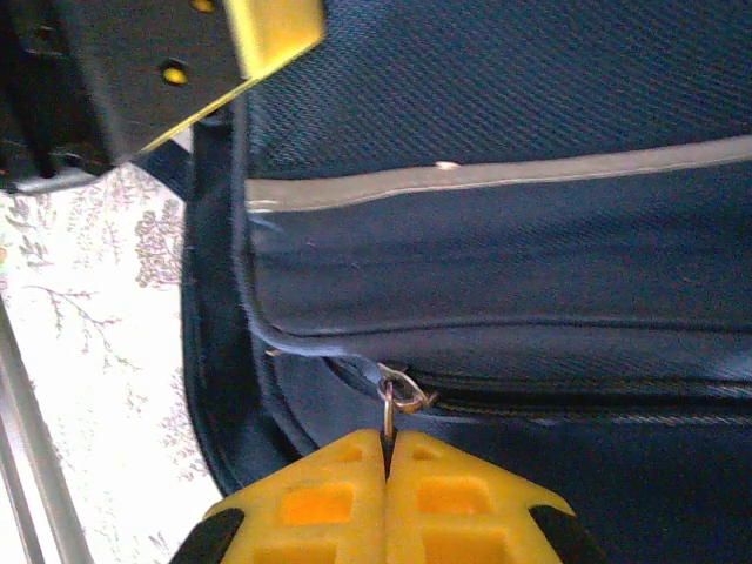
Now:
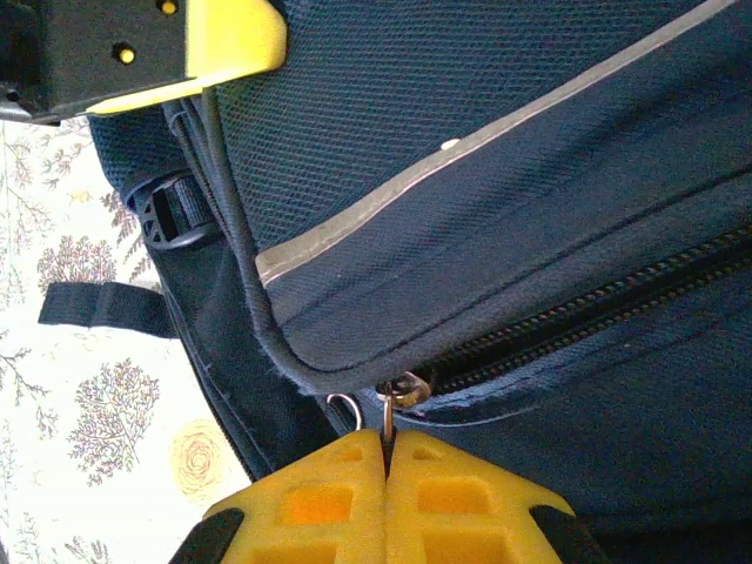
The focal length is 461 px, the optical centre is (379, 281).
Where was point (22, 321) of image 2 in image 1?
[115, 285]
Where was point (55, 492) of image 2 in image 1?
[141, 479]
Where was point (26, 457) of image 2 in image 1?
[110, 433]
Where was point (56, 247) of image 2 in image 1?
[159, 212]
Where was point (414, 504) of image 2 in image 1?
on the gripper
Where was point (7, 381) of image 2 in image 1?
[94, 347]
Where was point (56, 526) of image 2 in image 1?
[140, 515]
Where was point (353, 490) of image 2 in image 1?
on the gripper
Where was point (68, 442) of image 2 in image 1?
[158, 429]
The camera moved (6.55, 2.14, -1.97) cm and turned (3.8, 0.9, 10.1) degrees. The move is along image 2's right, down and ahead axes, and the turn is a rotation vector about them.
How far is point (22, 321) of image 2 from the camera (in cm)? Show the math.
Match in image 1: (115, 285)
Lens distortion: small
Corrected for the turn = (115, 285) rotated by (-3.8, -0.9, -10.1) degrees = (111, 363)
Shift in x = 111 − 22 = 89 px
Pixels from centre = 111 − 379 = -268 px
Depth = (focal length × move right − pixels from centre × move ahead) ÷ shift = (461 × 6.55 − (-268) × (-1.97)) ÷ 89 = (3019.55 − 527.96) ÷ 89 = 2491.59 ÷ 89 = 28.0 cm
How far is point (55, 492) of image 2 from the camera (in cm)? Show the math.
Match in image 1: (141, 479)
Lens distortion: small
Corrected for the turn = (141, 479) rotated by (-3.8, -0.9, -10.1) degrees = (166, 560)
Shift in x = 166 − 55 = 111 px
Pixels from centre = 166 − 379 = -213 px
Depth = (focal length × move right − pixels from centre × move ahead) ÷ shift = (461 × 6.55 − (-213) × (-1.97)) ÷ 111 = (3019.55 − 419.61) ÷ 111 = 2599.94 ÷ 111 = 23.4 cm
